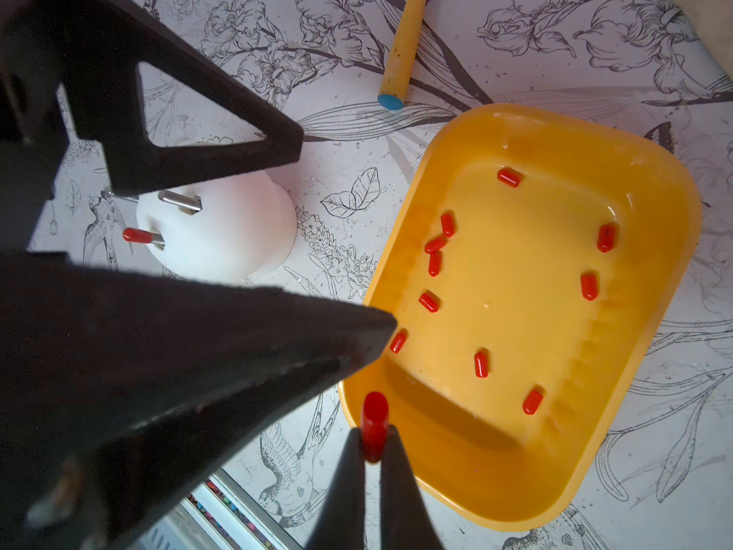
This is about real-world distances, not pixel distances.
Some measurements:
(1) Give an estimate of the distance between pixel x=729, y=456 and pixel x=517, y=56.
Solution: About 12.6 inches.
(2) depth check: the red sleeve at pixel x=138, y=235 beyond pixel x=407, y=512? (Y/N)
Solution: Y.
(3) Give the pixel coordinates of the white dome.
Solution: x=235, y=233
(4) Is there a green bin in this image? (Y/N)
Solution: N.
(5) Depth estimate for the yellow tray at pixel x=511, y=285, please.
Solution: About 10.1 inches.
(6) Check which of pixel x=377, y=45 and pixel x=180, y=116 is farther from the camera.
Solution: Pixel x=180, y=116.
